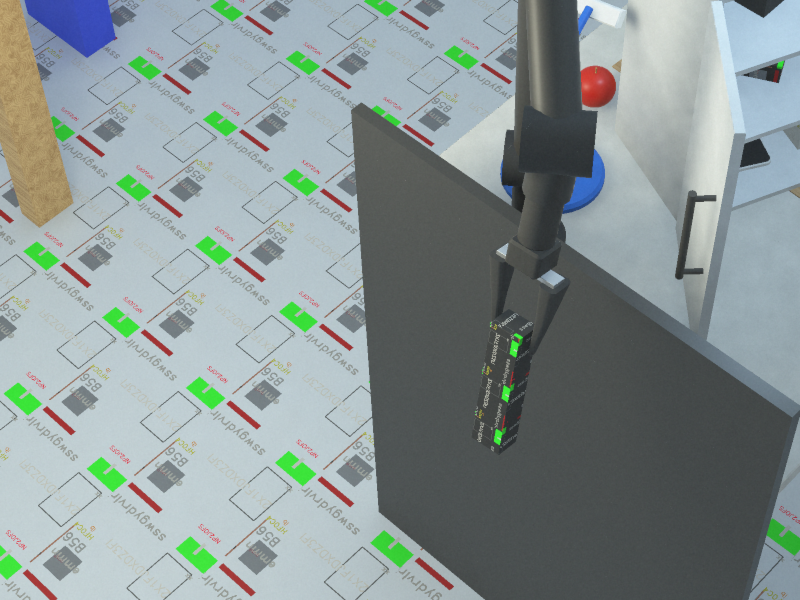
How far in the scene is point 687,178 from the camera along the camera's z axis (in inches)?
94.62

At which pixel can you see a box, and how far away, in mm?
(503,382), 2194 mm

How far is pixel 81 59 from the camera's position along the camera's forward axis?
156.47 inches

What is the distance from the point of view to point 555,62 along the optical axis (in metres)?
1.954

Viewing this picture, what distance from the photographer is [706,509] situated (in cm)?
236.1

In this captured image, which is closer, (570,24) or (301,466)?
(570,24)

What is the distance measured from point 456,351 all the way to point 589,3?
1.794ft

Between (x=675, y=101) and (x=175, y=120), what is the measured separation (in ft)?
5.557

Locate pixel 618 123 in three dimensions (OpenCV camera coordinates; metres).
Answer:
(0.324, -0.262, 2.624)

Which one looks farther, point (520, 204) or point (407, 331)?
point (407, 331)

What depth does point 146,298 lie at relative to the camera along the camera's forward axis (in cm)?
356.0

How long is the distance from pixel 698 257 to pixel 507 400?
340 mm

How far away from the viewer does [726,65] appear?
211.0 centimetres

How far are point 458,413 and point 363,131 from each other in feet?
1.778

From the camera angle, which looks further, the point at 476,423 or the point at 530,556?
the point at 530,556

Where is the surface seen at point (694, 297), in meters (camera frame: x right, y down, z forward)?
(0.395, -0.003, 2.372)

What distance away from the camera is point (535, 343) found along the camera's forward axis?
2143mm

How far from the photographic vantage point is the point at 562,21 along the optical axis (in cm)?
195.4
